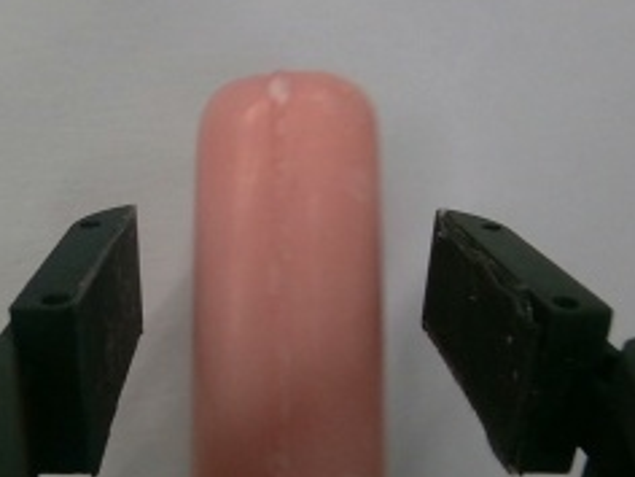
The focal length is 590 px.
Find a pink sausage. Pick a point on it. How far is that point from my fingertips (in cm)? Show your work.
Where the fingertips would meet: pixel (299, 277), depth ≈ 11.2 cm
Pink sausage: pixel (289, 335), depth ≈ 8.2 cm
Forward = object depth - fingertip depth = 8.2 - 11.2 = -3.0 cm
Right of the fingertips ≈ -0.4 cm
Down from the fingertips ≈ 0.8 cm
Straight-line distance = √(forward² + right² + down²) = √((-3.0)² + (-0.4)² + 0.8²) = 3.1 cm
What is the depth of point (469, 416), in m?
0.134
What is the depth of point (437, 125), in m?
0.141
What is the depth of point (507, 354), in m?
0.080
